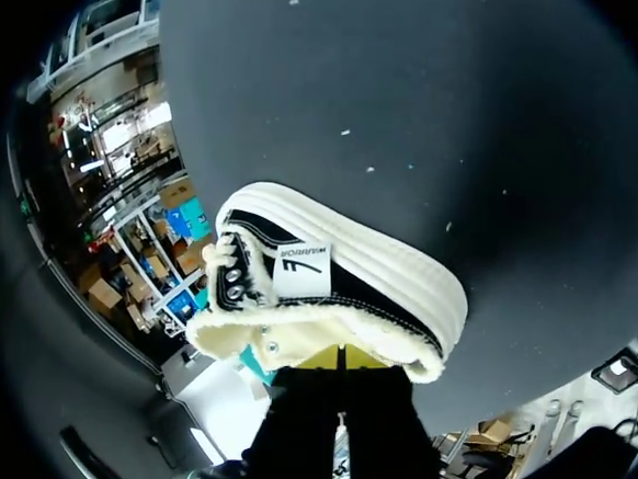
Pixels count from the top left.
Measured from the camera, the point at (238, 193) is 21.8 cm away.
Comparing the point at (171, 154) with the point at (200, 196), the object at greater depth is the point at (171, 154).
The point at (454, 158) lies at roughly 8.2 cm from the camera.
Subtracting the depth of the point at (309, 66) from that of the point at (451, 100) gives -3.6 cm.
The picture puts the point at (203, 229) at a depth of 143.1 cm.
